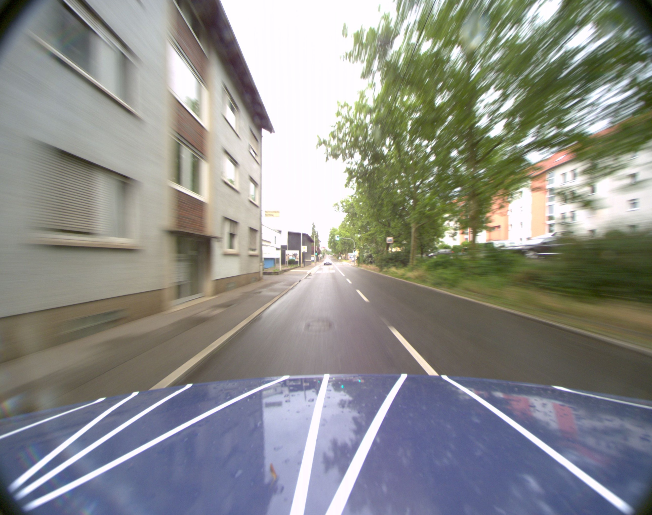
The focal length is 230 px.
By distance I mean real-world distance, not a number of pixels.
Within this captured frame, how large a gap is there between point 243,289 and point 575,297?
11.9 metres

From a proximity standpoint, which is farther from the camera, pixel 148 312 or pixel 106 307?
pixel 148 312

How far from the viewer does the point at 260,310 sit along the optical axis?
7147 mm

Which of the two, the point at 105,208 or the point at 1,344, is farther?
the point at 105,208

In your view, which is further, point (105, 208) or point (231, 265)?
point (231, 265)

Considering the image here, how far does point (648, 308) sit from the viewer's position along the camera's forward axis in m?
4.25

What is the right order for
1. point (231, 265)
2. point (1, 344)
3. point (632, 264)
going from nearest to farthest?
point (1, 344), point (632, 264), point (231, 265)

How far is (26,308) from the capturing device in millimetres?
3409

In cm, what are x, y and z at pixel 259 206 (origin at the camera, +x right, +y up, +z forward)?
(-438, 349, 1486)

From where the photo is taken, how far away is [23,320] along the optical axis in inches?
133

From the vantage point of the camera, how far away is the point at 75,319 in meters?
4.09

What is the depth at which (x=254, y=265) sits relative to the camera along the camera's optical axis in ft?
45.2

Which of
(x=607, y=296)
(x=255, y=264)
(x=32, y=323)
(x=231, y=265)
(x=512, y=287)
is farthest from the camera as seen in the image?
(x=255, y=264)

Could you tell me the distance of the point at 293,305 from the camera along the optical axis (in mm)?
8159

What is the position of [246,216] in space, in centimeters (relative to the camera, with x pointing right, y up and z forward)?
(-439, 239, 1250)

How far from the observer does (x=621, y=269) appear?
4403 millimetres

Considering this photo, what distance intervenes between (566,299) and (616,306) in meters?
0.78

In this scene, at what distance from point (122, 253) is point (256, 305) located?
13.0 feet

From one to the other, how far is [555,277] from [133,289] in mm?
10148

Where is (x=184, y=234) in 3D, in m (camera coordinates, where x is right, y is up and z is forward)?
(-4.58, 0.83, 7.35)

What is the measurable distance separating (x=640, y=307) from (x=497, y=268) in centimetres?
396

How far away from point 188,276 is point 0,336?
4.90m

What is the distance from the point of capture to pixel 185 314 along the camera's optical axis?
6525 mm
